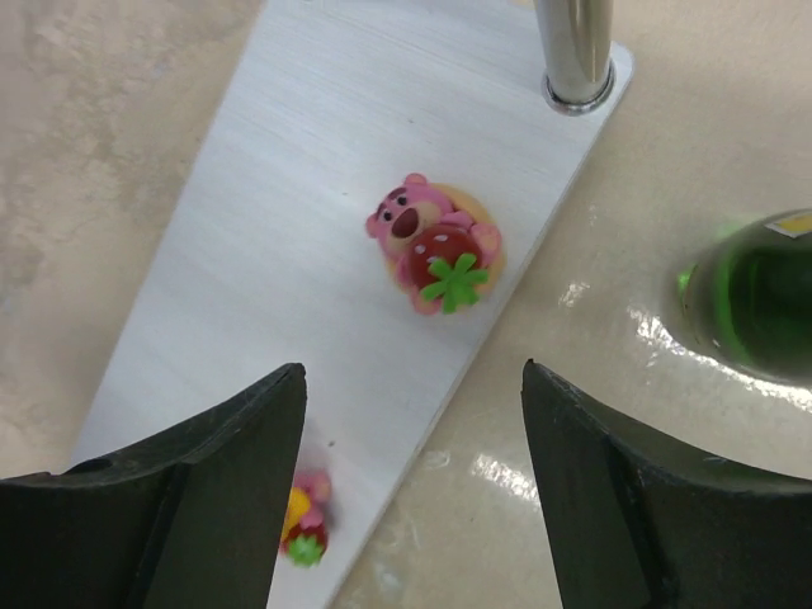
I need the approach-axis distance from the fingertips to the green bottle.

1.3 inches

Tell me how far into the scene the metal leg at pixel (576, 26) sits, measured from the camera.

6.6 inches

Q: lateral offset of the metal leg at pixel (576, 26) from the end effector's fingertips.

right 2.2 inches

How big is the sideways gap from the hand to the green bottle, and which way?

right 4.5 inches

